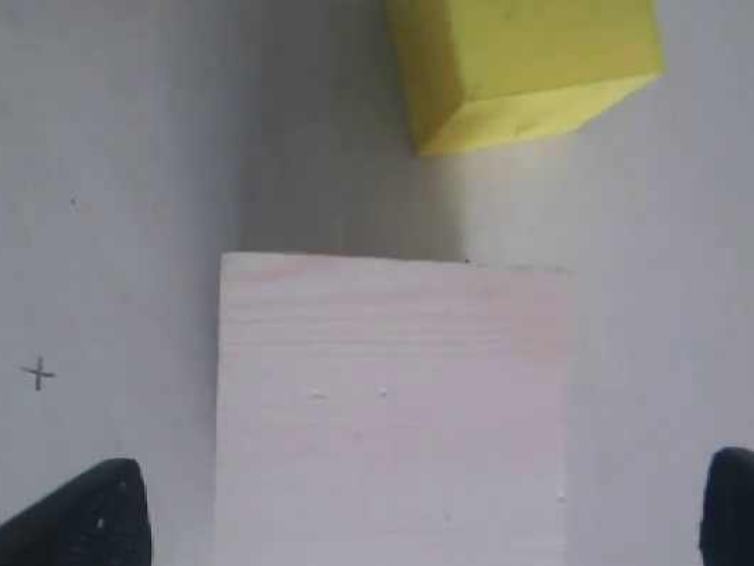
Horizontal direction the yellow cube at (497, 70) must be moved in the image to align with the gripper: left.
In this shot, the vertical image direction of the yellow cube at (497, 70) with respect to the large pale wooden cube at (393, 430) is up.
